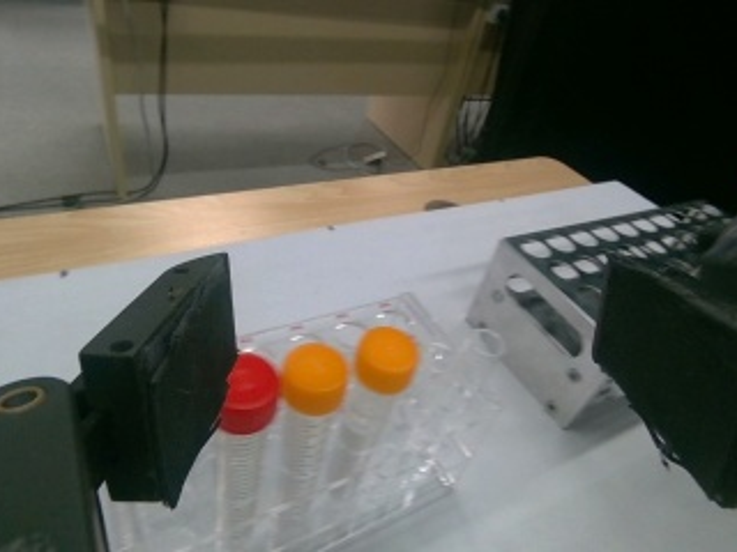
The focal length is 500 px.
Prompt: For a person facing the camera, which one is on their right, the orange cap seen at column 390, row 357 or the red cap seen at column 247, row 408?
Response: The red cap.

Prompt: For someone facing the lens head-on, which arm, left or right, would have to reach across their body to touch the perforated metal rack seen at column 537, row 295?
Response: Right.

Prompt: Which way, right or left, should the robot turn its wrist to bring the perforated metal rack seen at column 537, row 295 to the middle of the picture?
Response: Right.

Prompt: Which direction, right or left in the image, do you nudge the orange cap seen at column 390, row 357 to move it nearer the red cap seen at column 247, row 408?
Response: Left.

